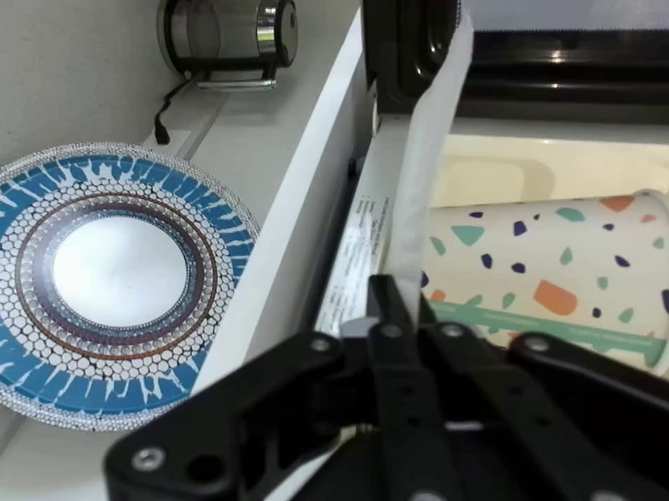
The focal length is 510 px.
[request] Is the microwave at pixel (589,79) located more distant from the camera compared to pixel (580,438)? Write 1 for yes and 0 for no.
[reply] 1
[request] What is the depth value of the cup at pixel (550,271) (m)? Reply in plain English.
[reply] Measured from the camera, the cup at pixel (550,271) is 0.205 m away.
[request] From where this photo was taken, how far away is pixel (36,311) (m)? Reply in plain English.
[reply] The camera sees pixel (36,311) at a depth of 0.601 m.
[request] What distance is there between the kettle at pixel (229,42) and pixel (44,230) (m)? Reply in plain English.
[reply] Between the kettle at pixel (229,42) and pixel (44,230), the distance is 0.590 m.
[request] Check if the white plate at pixel (428,153) is closer to camera than the kettle at pixel (229,42). Write 1 for yes and 0 for no.
[reply] 1
[request] Tell me if pixel (44,230) is nearer to the camera than 0.28 m. Write 1 for yes and 0 for no.
[reply] 0
[request] What's the spatial distance between pixel (477,89) and the microwave at pixel (589,79) (m)? Reply in plain English.
[reply] The 3D distance between pixel (477,89) and the microwave at pixel (589,79) comes to 0.075 m.
[request] What's the z-distance of pixel (477,89) from the camera (m)? Reply in plain English.
[reply] Looking through the camera, pixel (477,89) is about 0.394 m away.
